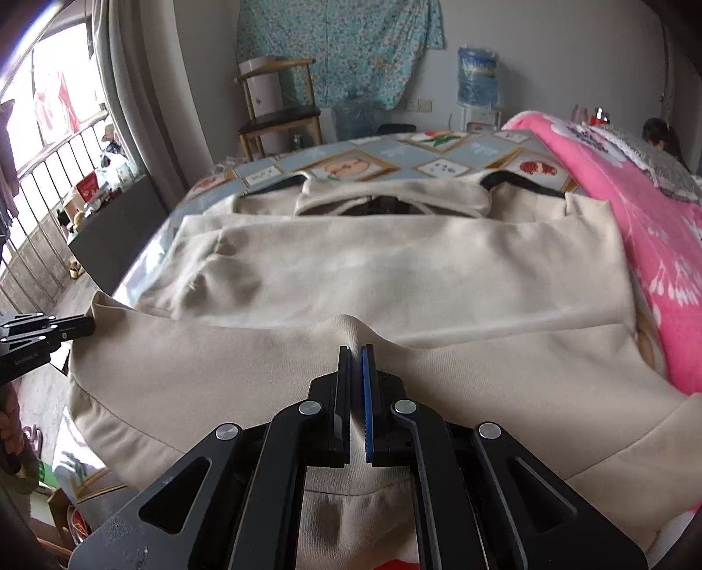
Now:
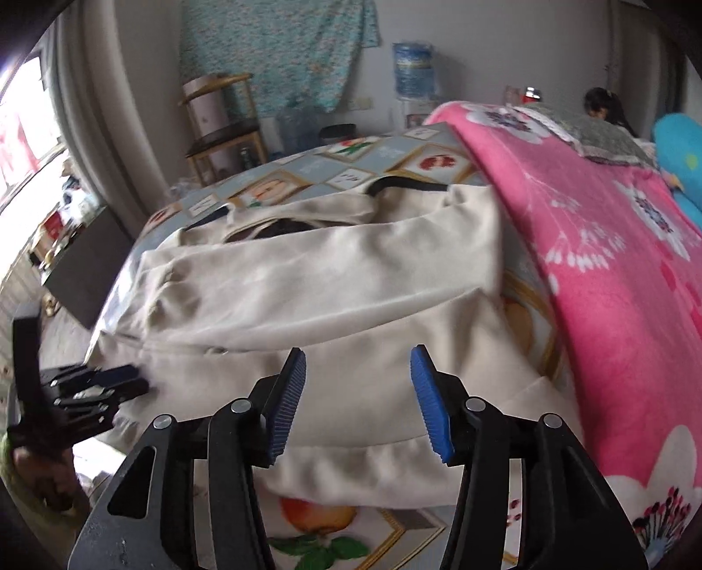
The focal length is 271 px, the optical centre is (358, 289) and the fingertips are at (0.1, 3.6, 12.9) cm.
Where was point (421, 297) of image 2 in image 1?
[573, 315]
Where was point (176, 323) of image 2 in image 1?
[223, 309]
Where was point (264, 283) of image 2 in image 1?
[361, 272]
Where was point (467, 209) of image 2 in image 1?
[588, 222]
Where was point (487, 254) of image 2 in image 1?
[620, 275]
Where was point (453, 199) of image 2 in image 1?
[572, 209]
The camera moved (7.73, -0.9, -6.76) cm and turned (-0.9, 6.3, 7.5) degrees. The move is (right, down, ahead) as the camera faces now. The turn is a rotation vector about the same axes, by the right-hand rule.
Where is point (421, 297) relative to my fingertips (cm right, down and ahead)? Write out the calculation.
In image 1: (573, 315)
Lens distortion: too large to triangulate
Depth by eye ≈ 22.7 cm
Right of the camera = (x − centre x) × depth ÷ focal length = (421 − 358) × 22.7 ÷ 271 = 5.3 cm
Down from the camera = (y − centre y) × depth ÷ focal length = (297 − 289) × 22.7 ÷ 271 = 0.7 cm
Offset = (right, down, depth) − fingertips = (5.3, 0.7, 22.7) − (0.1, 3.6, 12.9) = (5.2, -2.9, 9.8) cm
Between the fingers? no
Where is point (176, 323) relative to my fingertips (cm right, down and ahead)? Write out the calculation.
In image 1: (223, 309)
Lens distortion: too large to triangulate
Depth by eye ≈ 25.3 cm
Right of the camera ≈ -20.5 cm
Down from the camera ≈ 3.9 cm
Offset = (right, down, depth) − fingertips = (-20.5, 3.9, 25.3) − (0.1, 3.6, 12.9) = (-20.6, 0.3, 12.4) cm
Between the fingers? no
